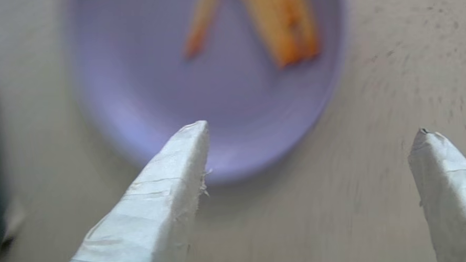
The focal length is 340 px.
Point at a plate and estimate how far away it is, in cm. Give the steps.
Location: (161, 81)
Opposite edges: (74, 75), (338, 75)
Apparent size = 338 − 74 = 264 px
True size ≈ 20.2 cm
Distance from the camera = focal length × true size / apparent size = 340 × 20.2 / 264 = 26.0 cm
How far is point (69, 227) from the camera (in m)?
0.32
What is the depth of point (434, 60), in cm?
22.2
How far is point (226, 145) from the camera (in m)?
0.27
